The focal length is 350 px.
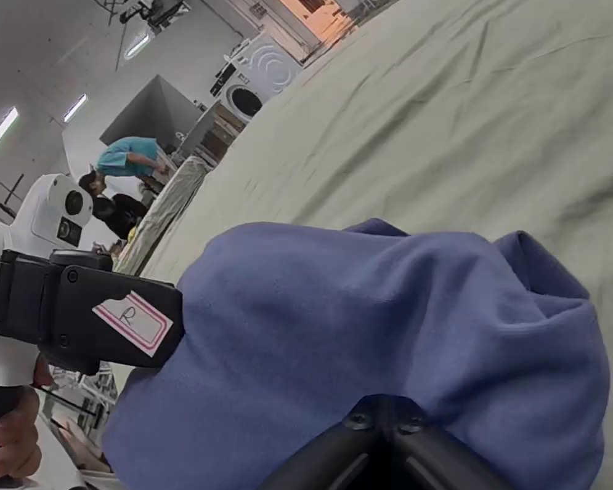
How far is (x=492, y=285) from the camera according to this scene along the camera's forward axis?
3.31 inches

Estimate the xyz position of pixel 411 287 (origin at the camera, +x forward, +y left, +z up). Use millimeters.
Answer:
(98, -30, -13)

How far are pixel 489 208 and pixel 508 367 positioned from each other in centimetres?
9.1

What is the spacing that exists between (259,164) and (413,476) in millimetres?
596

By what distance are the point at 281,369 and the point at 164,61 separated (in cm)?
818.4

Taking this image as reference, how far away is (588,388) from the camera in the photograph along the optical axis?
0.062 meters

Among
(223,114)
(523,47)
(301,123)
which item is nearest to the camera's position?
(523,47)

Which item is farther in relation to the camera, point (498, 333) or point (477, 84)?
point (477, 84)

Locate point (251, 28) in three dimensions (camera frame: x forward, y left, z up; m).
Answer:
(6.979, 1.483, 4.815)

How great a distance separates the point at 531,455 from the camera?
6.1cm

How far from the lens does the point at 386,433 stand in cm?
8.0

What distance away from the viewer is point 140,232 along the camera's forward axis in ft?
6.129

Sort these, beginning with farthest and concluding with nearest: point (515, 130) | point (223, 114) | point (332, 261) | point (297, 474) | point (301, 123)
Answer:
point (223, 114) → point (301, 123) → point (515, 130) → point (332, 261) → point (297, 474)

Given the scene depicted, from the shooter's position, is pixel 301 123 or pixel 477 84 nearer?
pixel 477 84

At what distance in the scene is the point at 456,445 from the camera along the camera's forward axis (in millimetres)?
69

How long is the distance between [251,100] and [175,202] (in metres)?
1.599

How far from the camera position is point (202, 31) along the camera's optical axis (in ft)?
22.652

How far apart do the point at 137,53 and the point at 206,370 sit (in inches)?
324.76

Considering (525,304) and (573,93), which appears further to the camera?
(573,93)

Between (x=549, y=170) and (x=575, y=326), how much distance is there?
0.086 meters

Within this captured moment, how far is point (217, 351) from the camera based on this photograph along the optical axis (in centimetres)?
12.6

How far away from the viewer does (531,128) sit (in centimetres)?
14.7

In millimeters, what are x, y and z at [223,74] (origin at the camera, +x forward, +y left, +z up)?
(2958, 821, 1534)
